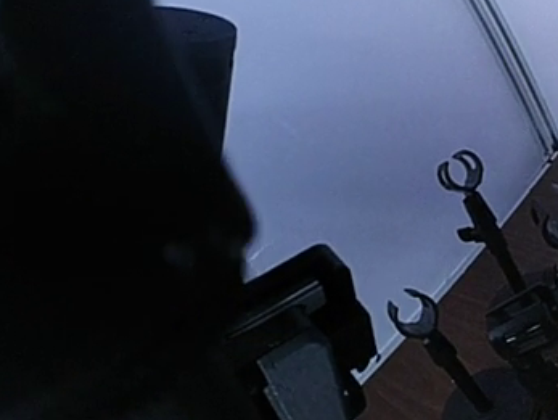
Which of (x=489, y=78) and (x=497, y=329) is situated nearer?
(x=497, y=329)

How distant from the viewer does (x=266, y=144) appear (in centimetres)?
63.5

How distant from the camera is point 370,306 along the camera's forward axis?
733mm

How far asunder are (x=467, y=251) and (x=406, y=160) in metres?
0.183

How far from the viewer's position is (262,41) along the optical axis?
0.613m

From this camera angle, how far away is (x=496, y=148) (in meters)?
0.788

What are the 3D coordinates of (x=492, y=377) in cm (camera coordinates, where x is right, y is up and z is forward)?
(22.9, -18.3, 54.1)

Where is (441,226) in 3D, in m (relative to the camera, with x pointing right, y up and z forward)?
(0.233, -0.024, 0.763)

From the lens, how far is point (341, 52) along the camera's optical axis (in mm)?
655

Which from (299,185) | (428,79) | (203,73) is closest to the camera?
(203,73)

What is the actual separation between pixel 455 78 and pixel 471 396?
44.8 cm

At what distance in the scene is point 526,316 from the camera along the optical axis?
32.1 centimetres

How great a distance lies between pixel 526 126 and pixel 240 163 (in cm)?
48.7

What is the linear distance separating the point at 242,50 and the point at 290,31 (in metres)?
0.067

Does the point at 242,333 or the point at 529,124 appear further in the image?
the point at 529,124

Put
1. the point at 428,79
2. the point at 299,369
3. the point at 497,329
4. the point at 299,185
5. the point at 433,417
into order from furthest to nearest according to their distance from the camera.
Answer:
the point at 428,79
the point at 299,185
the point at 433,417
the point at 497,329
the point at 299,369

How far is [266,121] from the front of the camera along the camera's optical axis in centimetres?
63.1

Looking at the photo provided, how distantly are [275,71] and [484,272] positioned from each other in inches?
14.93

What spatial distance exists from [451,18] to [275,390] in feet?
2.314

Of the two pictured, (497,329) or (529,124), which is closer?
(497,329)

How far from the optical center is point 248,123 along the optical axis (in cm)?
62.3

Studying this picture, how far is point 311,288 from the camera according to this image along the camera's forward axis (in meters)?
0.165

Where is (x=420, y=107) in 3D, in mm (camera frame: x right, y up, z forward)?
(192, 140, 717)
